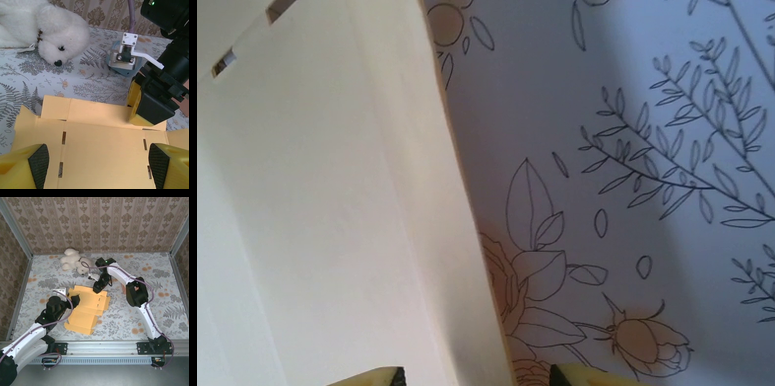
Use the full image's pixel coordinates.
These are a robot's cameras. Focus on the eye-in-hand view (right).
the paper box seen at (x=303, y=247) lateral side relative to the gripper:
left
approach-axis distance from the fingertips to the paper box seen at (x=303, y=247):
0.062 m
